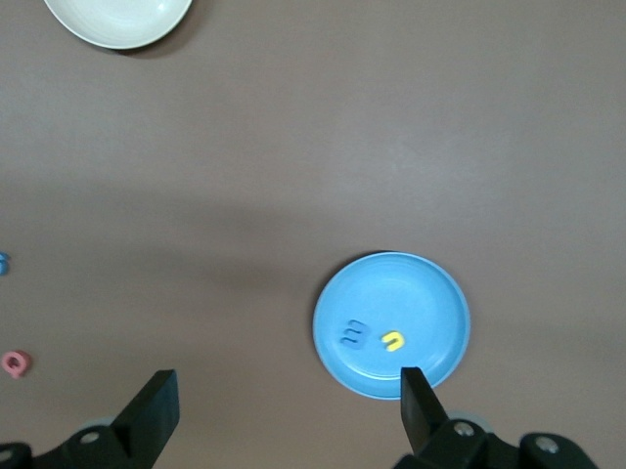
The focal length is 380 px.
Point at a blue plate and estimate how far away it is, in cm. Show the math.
Pixel: (392, 312)
Opposite edges: (317, 348), (465, 299)
Size in pixels = √((465 - 317)² + (348 - 299)²) = 156 px
True size ≈ 19.8 cm
Distance from the camera = focal length × true size / size in pixels = 380 × 19.8 / 156 = 48.2 cm
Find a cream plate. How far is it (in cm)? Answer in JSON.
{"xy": [108, 23], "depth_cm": 46.4}
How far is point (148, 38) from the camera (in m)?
0.453
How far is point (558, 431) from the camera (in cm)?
51.4
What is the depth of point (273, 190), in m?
0.488
